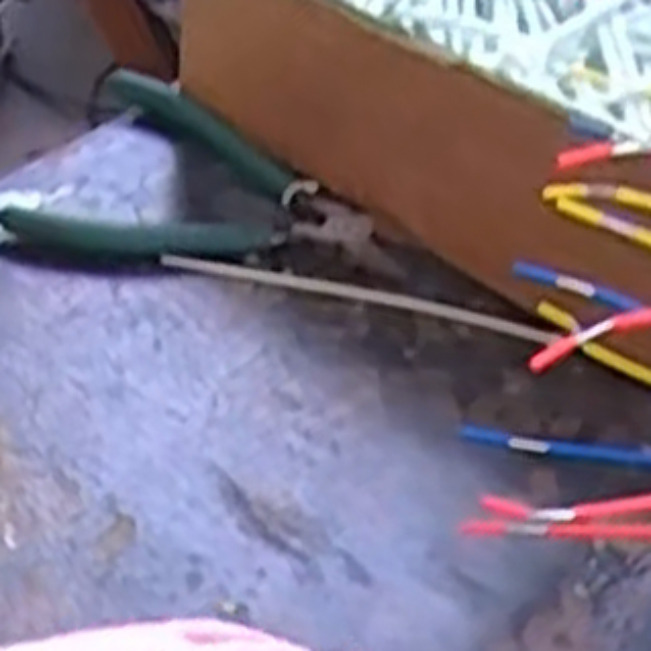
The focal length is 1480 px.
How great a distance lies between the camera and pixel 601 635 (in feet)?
1.476

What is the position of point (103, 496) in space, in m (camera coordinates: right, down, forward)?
(-0.070, 0.054, 0.460)

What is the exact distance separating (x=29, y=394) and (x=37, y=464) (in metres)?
0.033

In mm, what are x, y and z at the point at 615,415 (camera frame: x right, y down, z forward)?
(99, 31, 517)

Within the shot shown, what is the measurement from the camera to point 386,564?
45.9cm

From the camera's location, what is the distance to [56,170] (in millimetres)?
575

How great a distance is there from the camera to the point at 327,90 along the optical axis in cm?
56.5

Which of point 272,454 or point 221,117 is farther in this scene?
point 221,117

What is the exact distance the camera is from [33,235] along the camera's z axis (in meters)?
0.551

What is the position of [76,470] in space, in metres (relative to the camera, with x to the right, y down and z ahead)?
(-0.080, 0.046, 0.467)

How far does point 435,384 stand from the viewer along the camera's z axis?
1.708ft

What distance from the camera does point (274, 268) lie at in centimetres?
55.0

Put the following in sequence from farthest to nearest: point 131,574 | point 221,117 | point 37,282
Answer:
point 221,117, point 37,282, point 131,574

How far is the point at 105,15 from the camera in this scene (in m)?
1.169

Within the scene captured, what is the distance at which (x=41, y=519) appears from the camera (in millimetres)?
450

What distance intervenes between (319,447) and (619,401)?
110mm

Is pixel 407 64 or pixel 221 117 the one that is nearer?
pixel 407 64

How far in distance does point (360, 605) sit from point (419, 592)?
0.76 inches

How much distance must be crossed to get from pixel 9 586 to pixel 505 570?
0.153m

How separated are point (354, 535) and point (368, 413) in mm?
55

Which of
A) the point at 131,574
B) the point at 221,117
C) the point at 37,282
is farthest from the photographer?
the point at 221,117

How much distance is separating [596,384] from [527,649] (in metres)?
0.119
